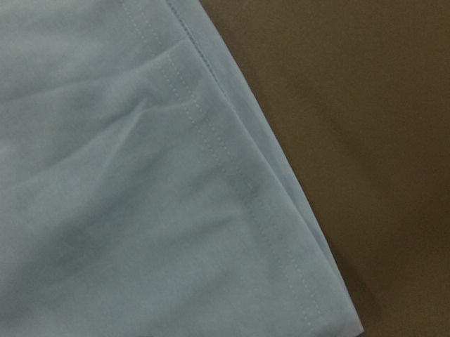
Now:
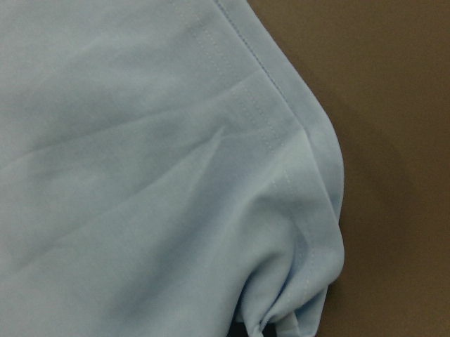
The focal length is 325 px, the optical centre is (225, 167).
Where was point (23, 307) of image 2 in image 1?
out of view
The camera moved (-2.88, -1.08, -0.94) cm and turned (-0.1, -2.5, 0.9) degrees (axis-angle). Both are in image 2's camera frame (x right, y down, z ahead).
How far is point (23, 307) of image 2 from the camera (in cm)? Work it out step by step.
In image 1: out of view, so can't triangulate
Depth ~ 17.1 cm
